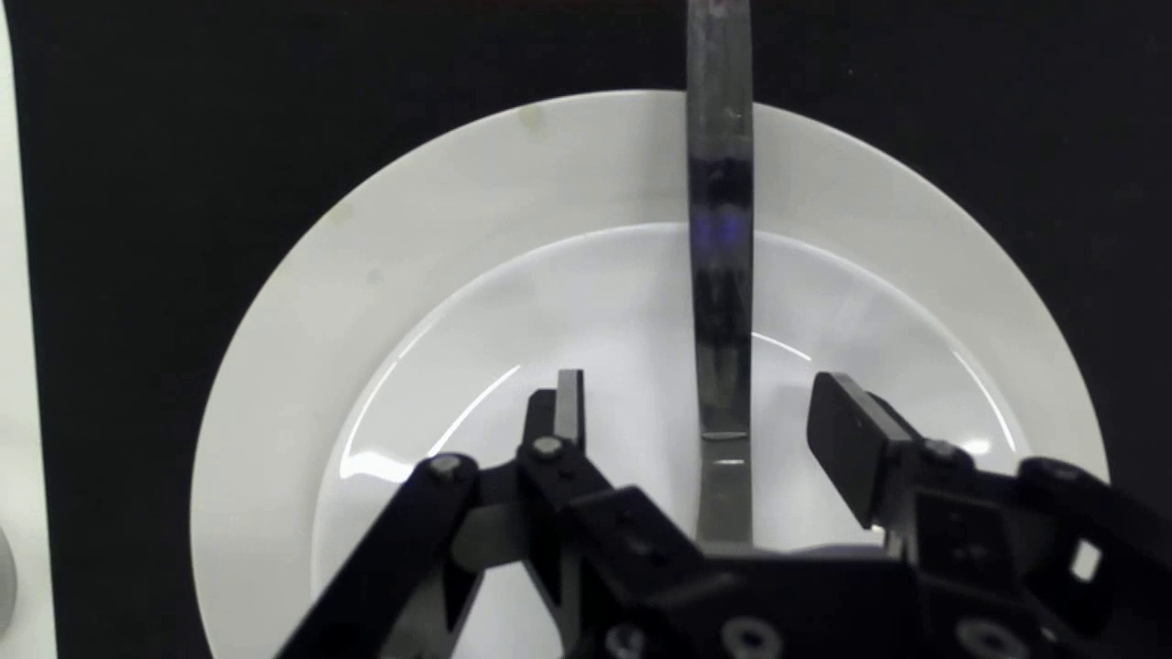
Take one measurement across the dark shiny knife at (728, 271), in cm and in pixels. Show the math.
Actual size ~ 1.4 cm
Endpoints: (691, 271), (753, 271)
Size in pixels = 753 - 691 = 62 px
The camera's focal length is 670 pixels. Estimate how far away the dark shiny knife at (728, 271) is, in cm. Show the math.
Distance = focal length * actual size / size in pixels = 670 * 1.4 / 62 = 15.1 cm
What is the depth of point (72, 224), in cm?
19.4
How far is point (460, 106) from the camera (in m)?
0.183
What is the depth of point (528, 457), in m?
0.121
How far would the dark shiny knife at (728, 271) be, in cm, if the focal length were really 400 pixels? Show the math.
Distance = focal length * actual size / size in pixels = 400 * 1.4 / 62 = 9.0 cm
